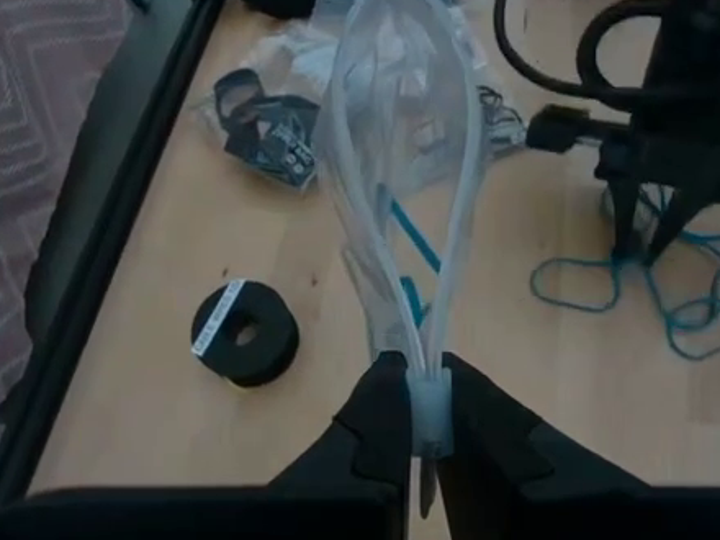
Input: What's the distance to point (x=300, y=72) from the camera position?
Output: The depth is 455 mm.
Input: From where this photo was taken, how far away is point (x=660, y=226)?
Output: Estimated at 361 mm.
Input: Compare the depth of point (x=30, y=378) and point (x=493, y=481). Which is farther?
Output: Farther: point (x=30, y=378)
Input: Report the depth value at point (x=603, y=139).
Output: Estimated at 341 mm.
